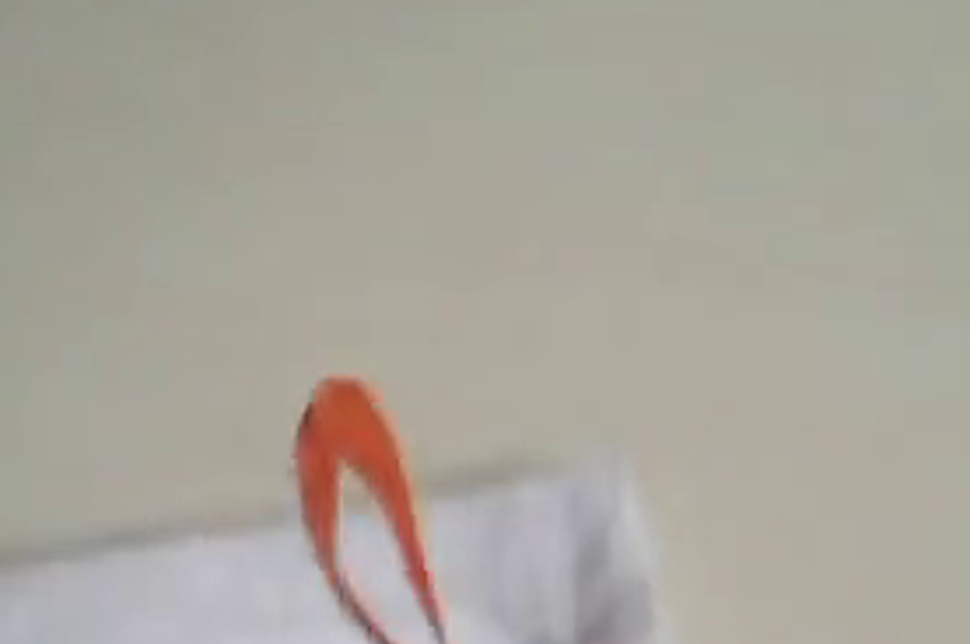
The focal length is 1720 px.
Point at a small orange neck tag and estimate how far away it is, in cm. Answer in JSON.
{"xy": [348, 432], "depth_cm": 30.2}
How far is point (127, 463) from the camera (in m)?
0.29
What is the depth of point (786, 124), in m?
0.35
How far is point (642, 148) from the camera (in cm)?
34.0
